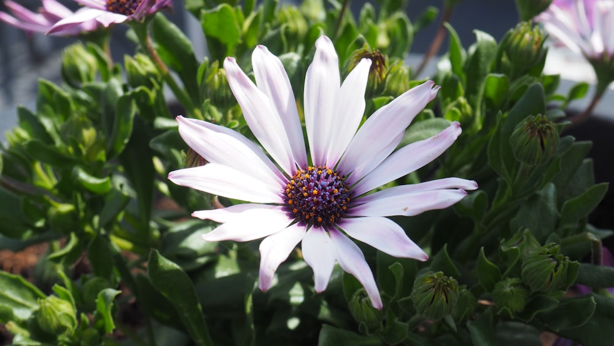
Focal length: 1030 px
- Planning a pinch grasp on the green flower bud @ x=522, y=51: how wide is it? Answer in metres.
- 0.01 m
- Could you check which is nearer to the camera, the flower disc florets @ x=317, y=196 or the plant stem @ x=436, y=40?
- the flower disc florets
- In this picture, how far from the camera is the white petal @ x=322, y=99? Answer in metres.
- 0.20 m
